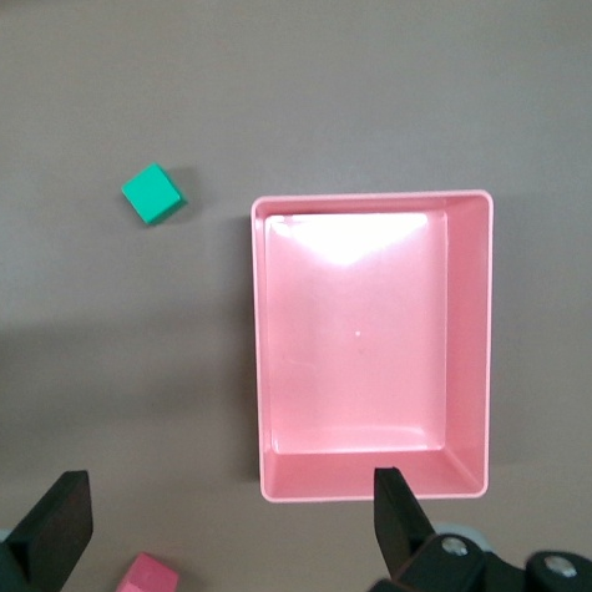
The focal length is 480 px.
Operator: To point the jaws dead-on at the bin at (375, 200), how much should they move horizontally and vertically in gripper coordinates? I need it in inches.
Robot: 5.2in right; 4.9in up
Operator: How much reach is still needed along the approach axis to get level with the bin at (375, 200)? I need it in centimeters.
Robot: ~36.1cm
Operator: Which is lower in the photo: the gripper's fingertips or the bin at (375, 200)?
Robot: the gripper's fingertips
